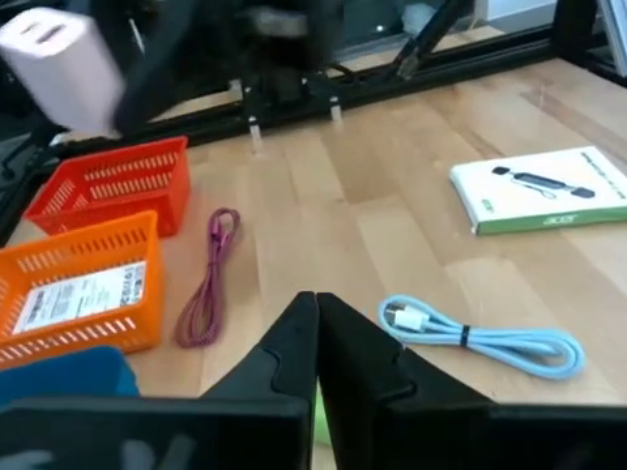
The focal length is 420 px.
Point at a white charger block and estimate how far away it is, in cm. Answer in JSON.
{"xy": [48, 43], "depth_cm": 17.3}
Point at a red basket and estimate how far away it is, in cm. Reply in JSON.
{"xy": [110, 184], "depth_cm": 49.7}
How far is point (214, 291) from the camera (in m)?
0.344
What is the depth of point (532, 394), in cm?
23.5
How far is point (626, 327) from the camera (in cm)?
25.3
